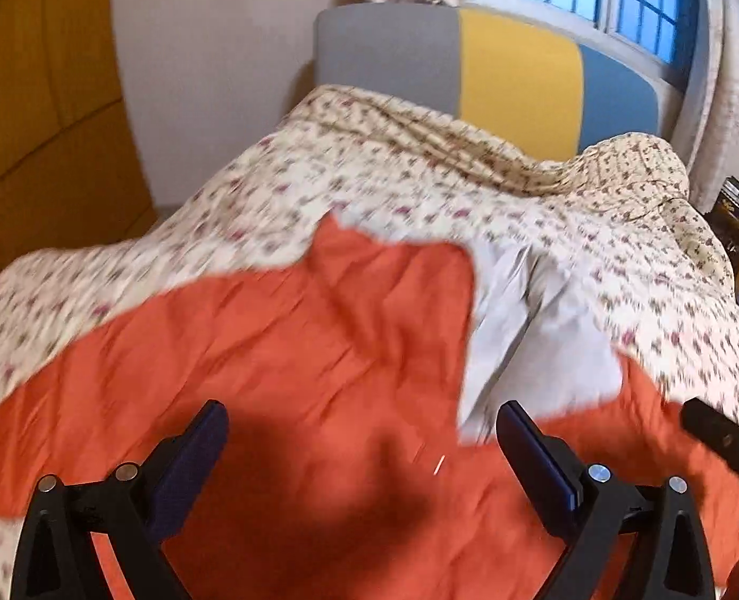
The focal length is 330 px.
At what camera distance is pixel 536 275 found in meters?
0.28

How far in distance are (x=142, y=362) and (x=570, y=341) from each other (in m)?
0.31

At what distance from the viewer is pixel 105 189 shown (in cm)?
96.3

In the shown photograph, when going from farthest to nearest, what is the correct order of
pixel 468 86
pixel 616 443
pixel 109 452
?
pixel 468 86 > pixel 616 443 > pixel 109 452

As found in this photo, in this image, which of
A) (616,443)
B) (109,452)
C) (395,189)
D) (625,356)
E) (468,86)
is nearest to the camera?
(109,452)

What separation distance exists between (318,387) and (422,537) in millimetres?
111

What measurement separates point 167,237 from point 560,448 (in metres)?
0.65

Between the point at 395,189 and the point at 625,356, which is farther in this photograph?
the point at 395,189

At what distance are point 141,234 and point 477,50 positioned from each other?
1.54 m

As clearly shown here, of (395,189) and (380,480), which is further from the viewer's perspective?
(395,189)

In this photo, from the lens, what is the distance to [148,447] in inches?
6.19

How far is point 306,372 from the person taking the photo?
8.09 inches

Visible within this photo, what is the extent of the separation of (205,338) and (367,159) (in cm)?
64.7

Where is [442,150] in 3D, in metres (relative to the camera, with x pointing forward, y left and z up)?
(0.753, -0.183, 0.376)

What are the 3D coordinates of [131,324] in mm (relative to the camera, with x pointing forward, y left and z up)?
(225, 201, -19)

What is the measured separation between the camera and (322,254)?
250mm

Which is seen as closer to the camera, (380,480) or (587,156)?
(380,480)

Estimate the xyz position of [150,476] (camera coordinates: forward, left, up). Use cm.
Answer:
(6.2, 5.7, -4.5)

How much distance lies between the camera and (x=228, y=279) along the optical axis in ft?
0.87

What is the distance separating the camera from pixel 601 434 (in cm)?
17.5

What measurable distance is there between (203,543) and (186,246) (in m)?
0.32

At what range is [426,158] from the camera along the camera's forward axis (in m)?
0.78

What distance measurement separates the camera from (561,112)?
0.69 m
